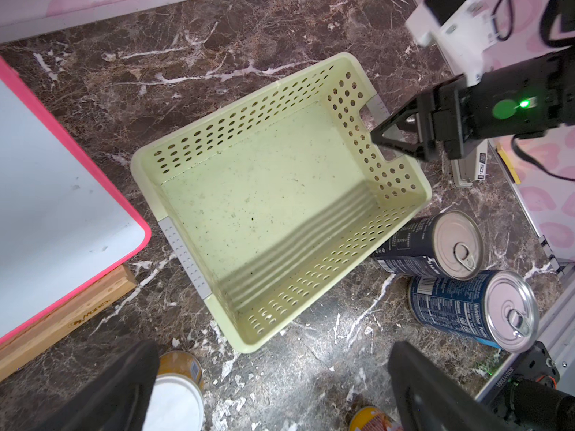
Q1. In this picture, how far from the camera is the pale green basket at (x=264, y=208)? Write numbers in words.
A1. Thirty-four centimetres.

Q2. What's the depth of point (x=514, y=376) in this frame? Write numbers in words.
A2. Forty-two centimetres.

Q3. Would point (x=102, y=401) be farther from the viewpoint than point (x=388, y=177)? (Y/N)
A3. N.

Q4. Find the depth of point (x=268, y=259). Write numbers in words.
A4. Thirty-three centimetres.

